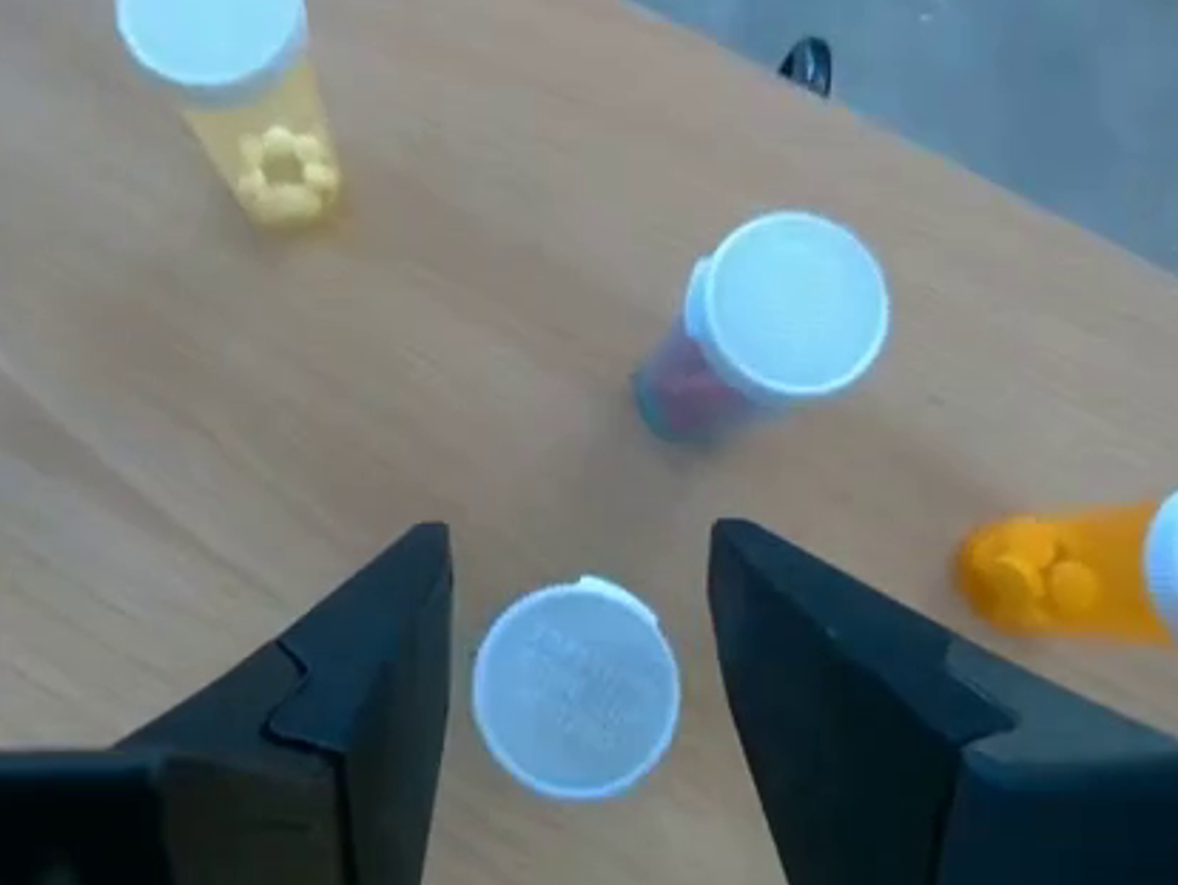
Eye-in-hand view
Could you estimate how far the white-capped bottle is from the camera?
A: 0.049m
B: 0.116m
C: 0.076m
B: 0.116m
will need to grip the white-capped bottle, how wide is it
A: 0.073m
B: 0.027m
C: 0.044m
B: 0.027m
